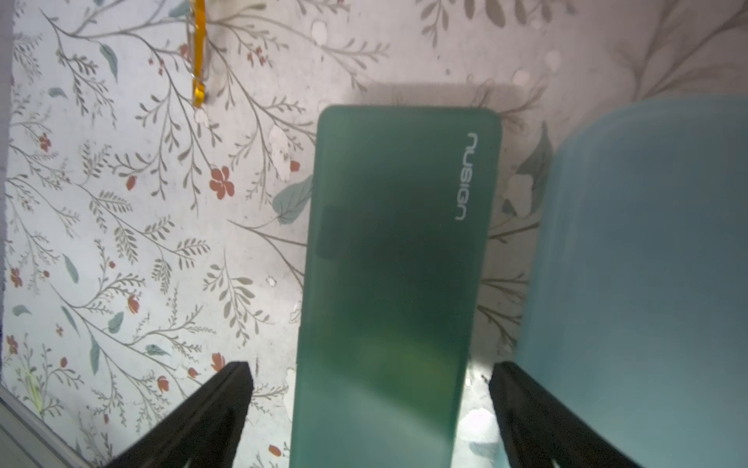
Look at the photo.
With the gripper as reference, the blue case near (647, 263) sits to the right.
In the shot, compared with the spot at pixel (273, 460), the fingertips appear higher.
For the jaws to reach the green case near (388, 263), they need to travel 0.6 cm right, 2.9 cm up and 2.6 cm forward.
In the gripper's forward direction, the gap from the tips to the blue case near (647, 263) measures 1.8 cm.
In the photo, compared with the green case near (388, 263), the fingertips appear lower.
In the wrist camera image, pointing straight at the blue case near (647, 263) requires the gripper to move up.
